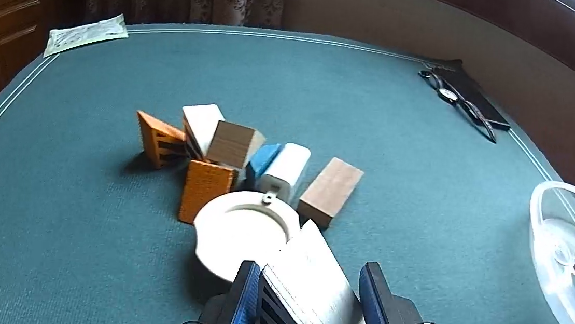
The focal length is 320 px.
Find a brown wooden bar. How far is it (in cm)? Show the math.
Position in the image: (331, 190)
Edge pixels: (313, 180), (345, 202)
Span in the image = √((345 - 313)² + (202 - 180)²) = 39 px
Real span ≈ 2.9 cm
Depth = focal length · real span / span in the image = 320 · 2.9 / 39 = 23.8 cm
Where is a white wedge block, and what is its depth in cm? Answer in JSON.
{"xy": [316, 310], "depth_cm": 9.9}
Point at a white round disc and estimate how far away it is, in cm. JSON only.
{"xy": [246, 234], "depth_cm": 18.4}
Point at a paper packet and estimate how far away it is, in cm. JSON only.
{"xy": [85, 35], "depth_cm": 38.3}
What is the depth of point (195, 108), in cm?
23.3
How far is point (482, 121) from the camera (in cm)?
38.7
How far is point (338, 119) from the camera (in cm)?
33.3
